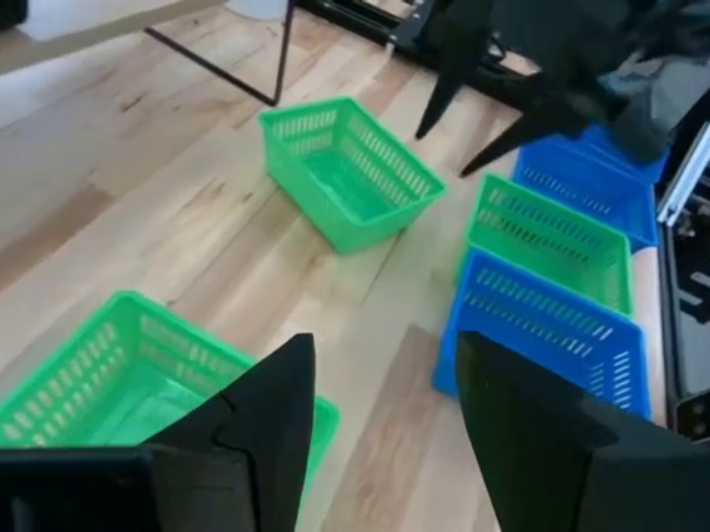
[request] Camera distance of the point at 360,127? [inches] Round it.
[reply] That's 19 in.
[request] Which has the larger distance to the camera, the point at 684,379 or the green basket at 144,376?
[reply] Farther: the point at 684,379
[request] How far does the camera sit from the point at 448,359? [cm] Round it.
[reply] I'd say 34 cm.
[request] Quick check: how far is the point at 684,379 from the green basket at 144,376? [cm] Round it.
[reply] My estimate is 47 cm.
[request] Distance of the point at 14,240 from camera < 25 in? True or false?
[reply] true
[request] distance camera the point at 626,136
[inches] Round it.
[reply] I'd say 10 in.
